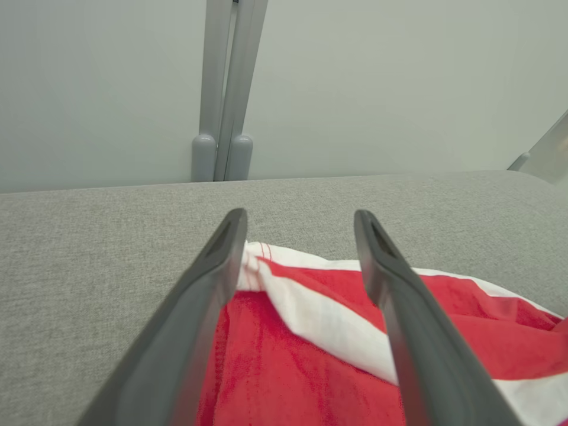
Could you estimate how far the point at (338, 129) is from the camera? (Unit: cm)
58.5 cm.
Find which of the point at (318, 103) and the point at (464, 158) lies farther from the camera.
The point at (464, 158).
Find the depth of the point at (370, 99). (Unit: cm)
55.6 cm.
